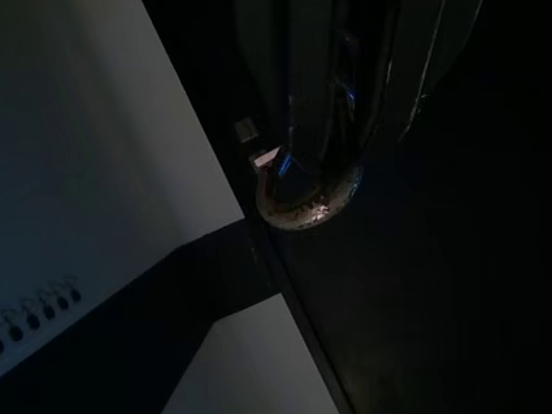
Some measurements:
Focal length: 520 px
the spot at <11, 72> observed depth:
0.878 m
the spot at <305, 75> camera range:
0.078 m
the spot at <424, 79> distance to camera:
0.078 m
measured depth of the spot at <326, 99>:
0.081 m
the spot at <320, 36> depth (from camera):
0.072 m
